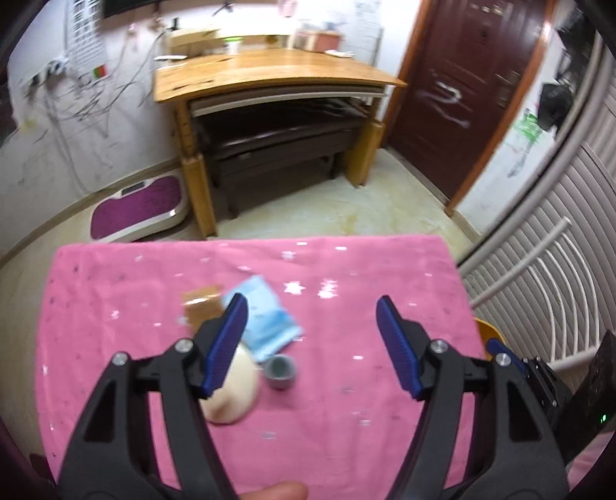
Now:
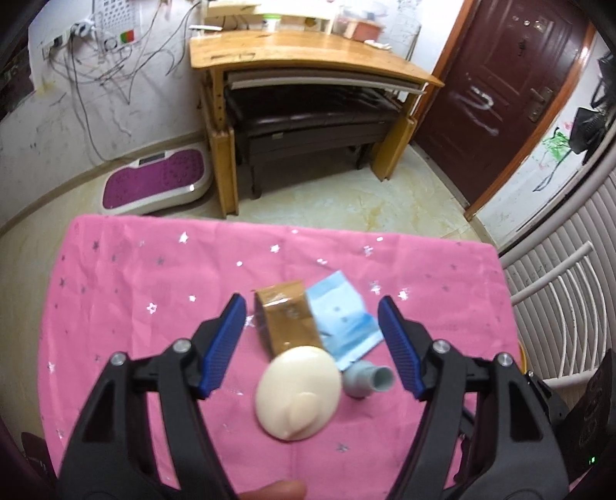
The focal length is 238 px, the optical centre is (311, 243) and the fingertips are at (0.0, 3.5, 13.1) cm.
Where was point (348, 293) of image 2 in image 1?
[263, 294]
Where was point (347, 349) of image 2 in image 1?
[263, 343]
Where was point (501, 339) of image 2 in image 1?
[451, 332]
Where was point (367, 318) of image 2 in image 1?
[281, 315]
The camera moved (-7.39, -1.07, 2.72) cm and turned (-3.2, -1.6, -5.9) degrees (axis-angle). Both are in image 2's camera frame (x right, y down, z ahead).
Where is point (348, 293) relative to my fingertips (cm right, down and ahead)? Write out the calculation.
Match in image 1: (263, 294)
Lens distortion: small
Corrected for the turn = (263, 294) rotated by (3.2, 1.6, 5.9) degrees = (266, 275)
Parallax in x = 266 − 348 = -82 px
Pixels from centre = 266 − 311 = -45 px
Depth = (focal length × move right − pixels from centre × move ahead) / parallax = (238 × (-7.39) − (-45) × 2.72) / (-82) = (-1758.82 − (-122.4)) / (-82) = -1636.42 / (-82) = 20.0 cm
Right of the camera = (x − centre x) × depth / focal length = (348 − 311) × 20.0 / 238 = 3.1 cm
Down from the camera = (y − centre y) × depth / focal length = (293 − 243) × 20.0 / 238 = 4.2 cm
Offset = (right, down, depth) − fingertips = (3.1, 4.2, 20.0) − (0.0, 3.5, 13.1) = (3.1, 0.7, 6.9) cm
If I closed now, would that point be between the fingertips? no
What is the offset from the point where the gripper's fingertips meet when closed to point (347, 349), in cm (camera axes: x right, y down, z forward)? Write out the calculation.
Match in image 1: (263, 343)
Lens distortion: too large to triangulate
Depth by eye ≈ 17.5 cm
Right of the camera ≈ 2.8 cm
Down from the camera ≈ 8.5 cm
Offset = (right, down, depth) − fingertips = (2.8, 8.5, 17.5) − (0.0, 3.5, 13.1) = (2.8, 5.0, 4.4) cm
If I closed now, would that point be between the fingertips? no
